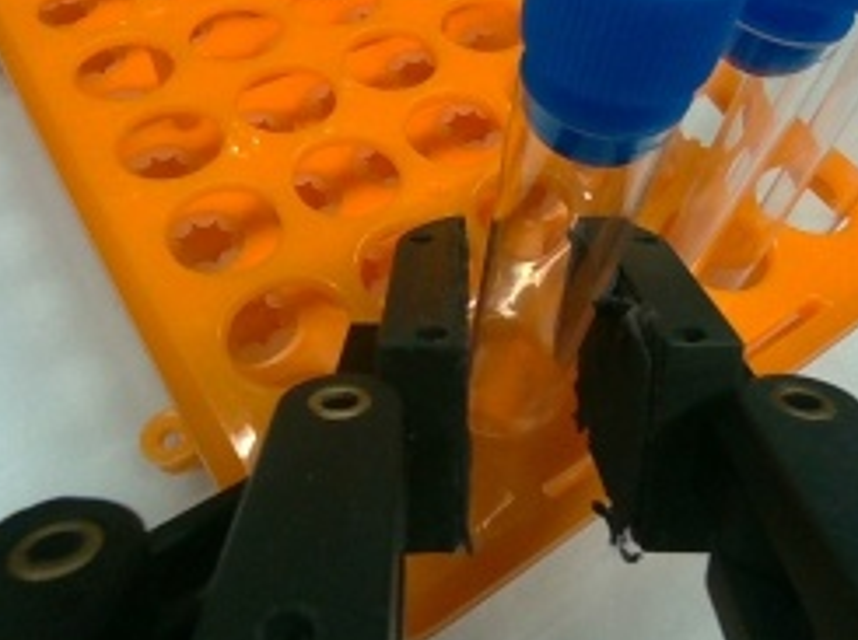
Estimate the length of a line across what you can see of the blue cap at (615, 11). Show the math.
Physical span ≈ 1.2 cm
Edges: (527, 3), (733, 23)
Span in pixels = √((733 − 527)² + (23 − 3)²) = 207 px
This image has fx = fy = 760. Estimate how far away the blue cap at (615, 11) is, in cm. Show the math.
Distance = focal length × physical span ÷ span in pixels = 760 × 1.2 ÷ 207 = 4.4 cm
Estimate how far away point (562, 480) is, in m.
0.09
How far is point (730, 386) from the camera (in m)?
0.07
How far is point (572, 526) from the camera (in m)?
0.09
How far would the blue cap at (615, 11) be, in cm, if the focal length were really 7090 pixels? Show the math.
Distance = focal length × physical span ÷ span in pixels = 7090 × 1.2 ÷ 207 = 41.1 cm
